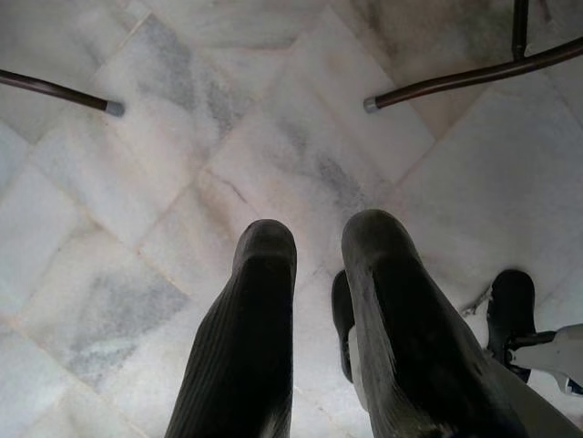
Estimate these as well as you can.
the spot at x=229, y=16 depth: 679 millimetres
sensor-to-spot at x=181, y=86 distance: 681 millimetres
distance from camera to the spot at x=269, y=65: 673 millimetres
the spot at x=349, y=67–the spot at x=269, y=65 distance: 146 millimetres
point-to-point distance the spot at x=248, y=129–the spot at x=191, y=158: 117 millimetres
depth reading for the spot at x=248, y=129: 673 millimetres
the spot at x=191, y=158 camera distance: 678 millimetres
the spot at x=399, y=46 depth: 664 millimetres
